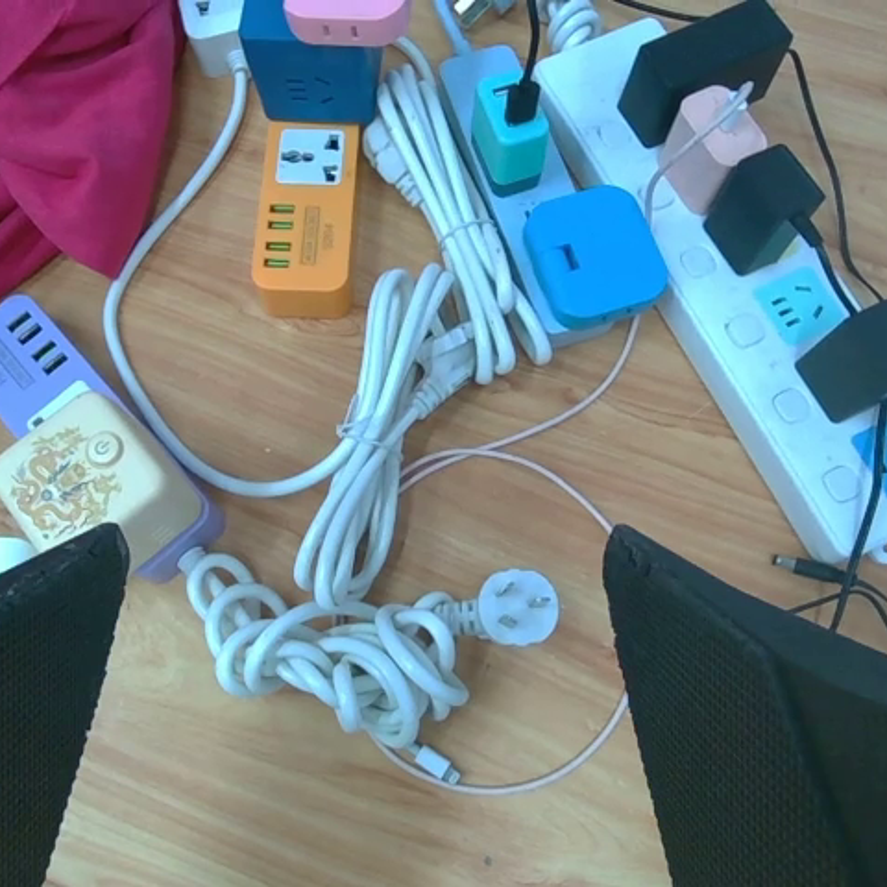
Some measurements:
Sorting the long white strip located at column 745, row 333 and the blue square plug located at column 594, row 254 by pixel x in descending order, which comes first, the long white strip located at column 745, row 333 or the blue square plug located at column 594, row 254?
the long white strip
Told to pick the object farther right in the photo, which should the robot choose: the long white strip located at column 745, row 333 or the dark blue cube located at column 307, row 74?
the long white strip
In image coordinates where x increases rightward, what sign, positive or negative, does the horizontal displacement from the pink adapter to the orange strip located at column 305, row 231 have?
negative
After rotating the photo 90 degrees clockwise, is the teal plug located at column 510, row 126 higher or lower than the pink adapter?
higher
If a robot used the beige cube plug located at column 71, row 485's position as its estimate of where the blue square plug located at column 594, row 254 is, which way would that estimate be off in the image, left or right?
left
